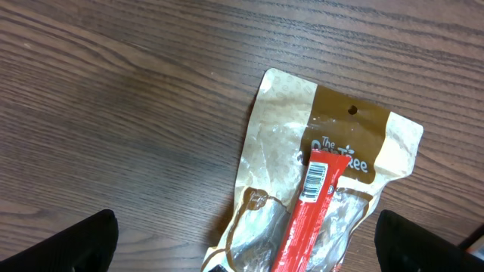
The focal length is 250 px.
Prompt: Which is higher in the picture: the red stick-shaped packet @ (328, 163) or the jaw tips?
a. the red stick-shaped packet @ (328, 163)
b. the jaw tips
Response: a

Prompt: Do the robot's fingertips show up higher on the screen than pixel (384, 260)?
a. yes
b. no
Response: a

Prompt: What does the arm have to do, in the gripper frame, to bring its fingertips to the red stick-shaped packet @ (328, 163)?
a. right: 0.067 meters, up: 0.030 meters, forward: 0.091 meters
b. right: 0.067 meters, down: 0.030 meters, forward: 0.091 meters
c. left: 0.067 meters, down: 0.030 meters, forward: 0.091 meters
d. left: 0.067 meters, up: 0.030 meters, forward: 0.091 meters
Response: b

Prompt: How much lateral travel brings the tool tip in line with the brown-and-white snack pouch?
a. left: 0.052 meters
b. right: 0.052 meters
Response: b

